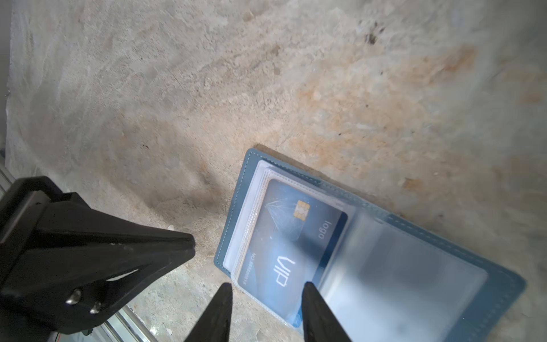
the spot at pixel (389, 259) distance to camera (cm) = 11.0
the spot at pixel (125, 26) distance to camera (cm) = 19.8
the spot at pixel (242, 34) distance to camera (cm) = 14.7
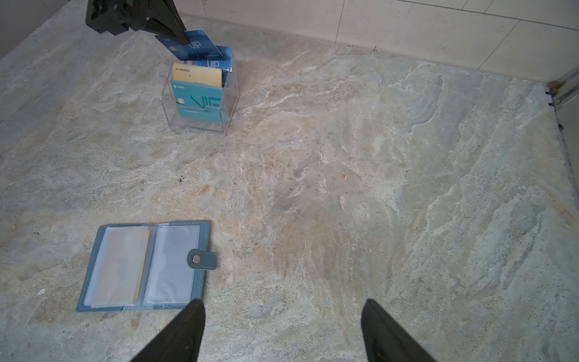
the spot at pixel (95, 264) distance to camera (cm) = 27.7
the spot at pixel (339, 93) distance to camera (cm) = 39.9
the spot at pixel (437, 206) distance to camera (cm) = 30.8
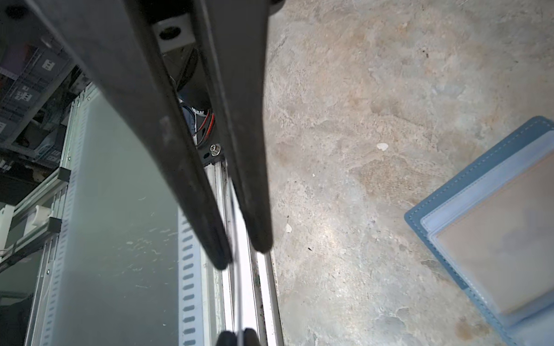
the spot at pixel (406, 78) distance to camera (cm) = 29.7
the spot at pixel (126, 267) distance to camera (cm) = 43.3
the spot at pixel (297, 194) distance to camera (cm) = 32.0
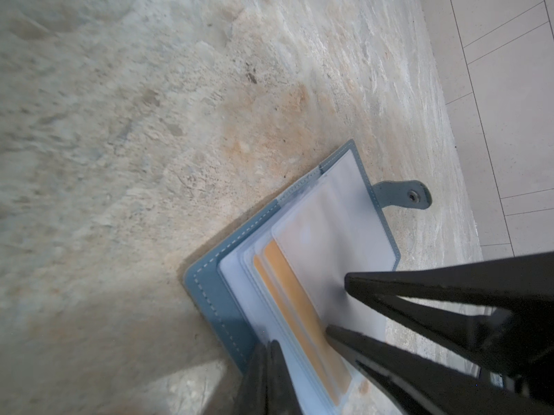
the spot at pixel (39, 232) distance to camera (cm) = 6.0
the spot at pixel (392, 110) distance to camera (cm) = 29.1
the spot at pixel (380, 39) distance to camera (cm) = 30.8
